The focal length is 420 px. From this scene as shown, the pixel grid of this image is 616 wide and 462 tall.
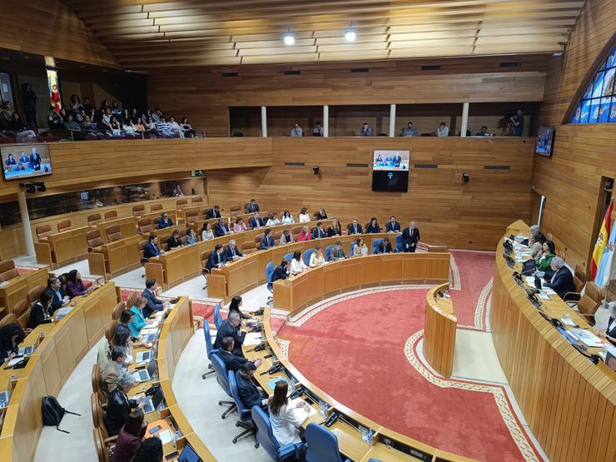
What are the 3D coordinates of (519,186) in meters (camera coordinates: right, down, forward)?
(7.17, -1.53, 14.20)

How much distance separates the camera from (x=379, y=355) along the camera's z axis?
24.2 feet

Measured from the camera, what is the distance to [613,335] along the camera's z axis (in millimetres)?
5004

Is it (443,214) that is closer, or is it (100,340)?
(100,340)

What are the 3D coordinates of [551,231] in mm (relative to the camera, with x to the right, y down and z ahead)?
(6843, 0, 11742)

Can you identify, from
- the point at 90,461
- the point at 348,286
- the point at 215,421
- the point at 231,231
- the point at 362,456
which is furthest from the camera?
the point at 231,231

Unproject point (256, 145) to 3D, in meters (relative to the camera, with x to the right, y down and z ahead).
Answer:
(-1.96, -3.29, 16.02)

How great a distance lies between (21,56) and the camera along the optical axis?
40.4 feet

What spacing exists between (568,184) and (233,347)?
9390mm

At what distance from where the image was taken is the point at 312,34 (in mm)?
13109

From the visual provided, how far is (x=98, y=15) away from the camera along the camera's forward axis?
13.2m

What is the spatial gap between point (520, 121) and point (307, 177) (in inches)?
306

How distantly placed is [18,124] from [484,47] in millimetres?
13233

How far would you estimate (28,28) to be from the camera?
1173 cm

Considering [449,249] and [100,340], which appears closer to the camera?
[100,340]

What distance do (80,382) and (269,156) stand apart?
11.6 metres

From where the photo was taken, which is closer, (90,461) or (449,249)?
(90,461)

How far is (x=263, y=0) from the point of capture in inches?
445

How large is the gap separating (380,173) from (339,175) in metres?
1.56

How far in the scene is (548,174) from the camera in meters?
12.1

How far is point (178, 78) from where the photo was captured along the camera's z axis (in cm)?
1688

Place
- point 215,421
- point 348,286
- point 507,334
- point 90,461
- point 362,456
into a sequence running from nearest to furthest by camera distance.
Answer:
point 362,456, point 90,461, point 215,421, point 507,334, point 348,286

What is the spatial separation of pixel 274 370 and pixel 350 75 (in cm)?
1257
